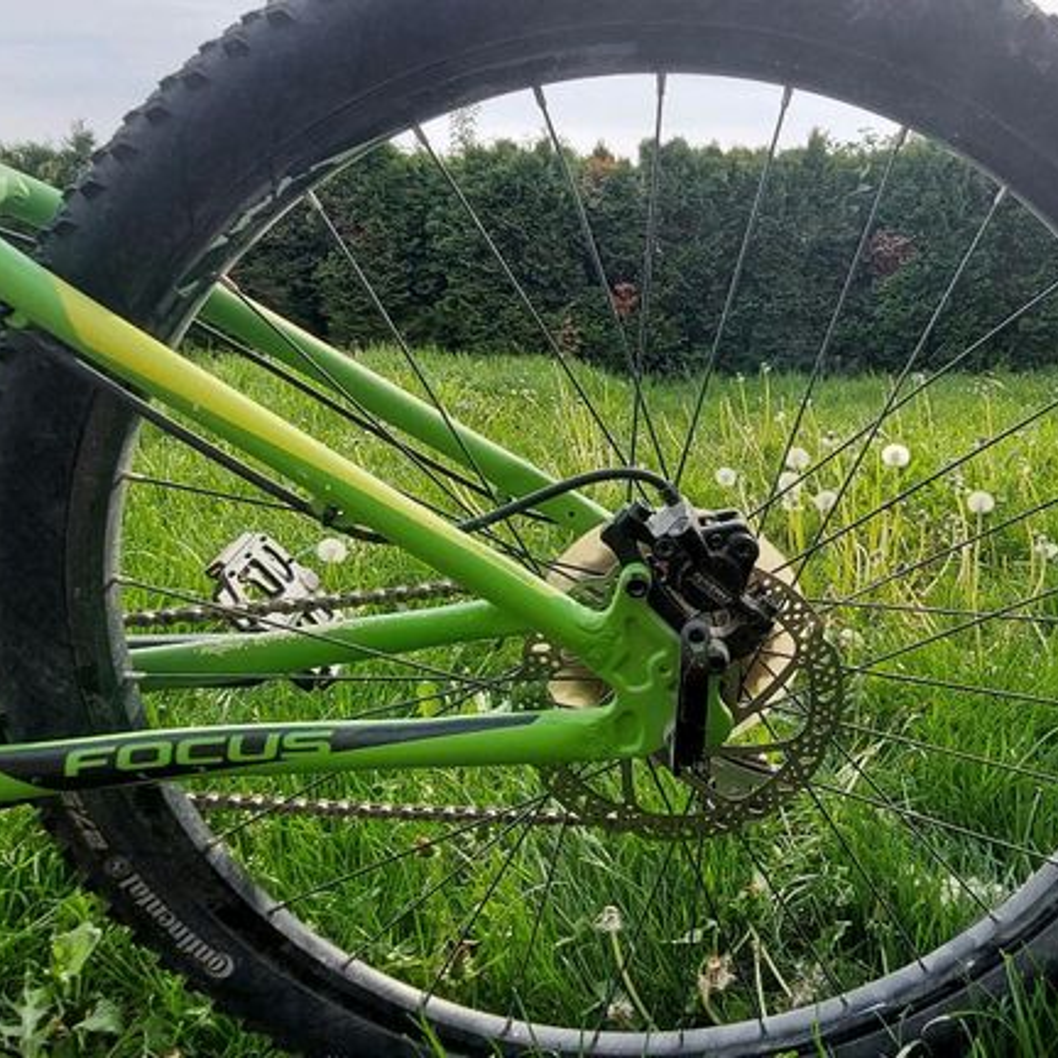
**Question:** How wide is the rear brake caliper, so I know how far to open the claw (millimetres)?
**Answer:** 49mm

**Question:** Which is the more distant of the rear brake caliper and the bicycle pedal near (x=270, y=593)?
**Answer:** the bicycle pedal

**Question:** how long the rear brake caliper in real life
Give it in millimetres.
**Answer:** 121mm

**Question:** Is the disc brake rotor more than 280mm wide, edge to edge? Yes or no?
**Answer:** no

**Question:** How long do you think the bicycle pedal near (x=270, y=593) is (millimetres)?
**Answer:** 99mm

